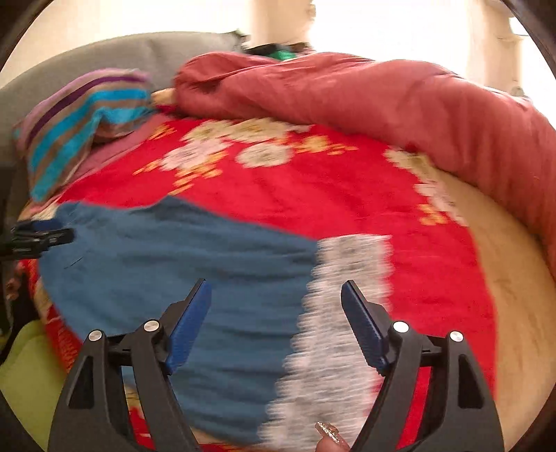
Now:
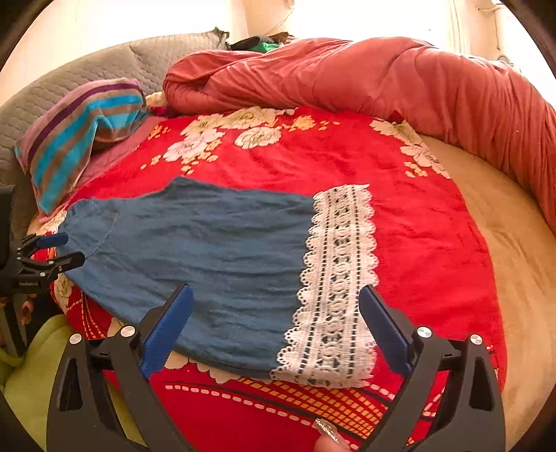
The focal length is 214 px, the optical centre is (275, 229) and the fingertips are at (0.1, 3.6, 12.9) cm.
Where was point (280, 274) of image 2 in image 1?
[271, 336]
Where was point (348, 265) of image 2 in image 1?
[348, 336]
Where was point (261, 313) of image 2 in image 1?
[246, 380]
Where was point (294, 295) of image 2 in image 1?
[284, 364]
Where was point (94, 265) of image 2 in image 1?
[73, 282]
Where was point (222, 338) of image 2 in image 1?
[202, 404]
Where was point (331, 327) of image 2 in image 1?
[322, 407]
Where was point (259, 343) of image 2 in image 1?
[242, 414]
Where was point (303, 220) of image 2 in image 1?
[303, 273]
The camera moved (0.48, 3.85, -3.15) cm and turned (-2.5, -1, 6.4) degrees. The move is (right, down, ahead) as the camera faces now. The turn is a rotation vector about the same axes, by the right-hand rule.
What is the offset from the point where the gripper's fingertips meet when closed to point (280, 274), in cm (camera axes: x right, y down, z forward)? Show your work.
In image 1: (271, 336)
Lens distortion: too large to triangulate
Depth by eye: about 18.9 cm
Right of the camera = (x - centre x) * depth / focal length = (280 - 275) * 18.9 / 214 = 0.4 cm
Down from the camera = (y - centre y) * depth / focal length = (274 - 229) * 18.9 / 214 = 4.0 cm
From the fingertips = (right, down, depth) - fingertips = (0.4, 4.0, 18.9) - (0.1, 3.6, 12.9) = (0.3, 0.4, 6.0) cm
Between the fingers? no
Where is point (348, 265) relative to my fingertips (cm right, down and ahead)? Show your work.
In image 1: (348, 336)
Lens distortion: too large to triangulate
Depth by eye: about 17.7 cm
Right of the camera: about 6.3 cm
Down from the camera: about 3.2 cm
From the fingertips = (right, down, depth) - fingertips = (6.3, 3.2, 17.7) - (0.1, 3.6, 12.9) = (6.2, -0.4, 4.8) cm
Between the fingers? no
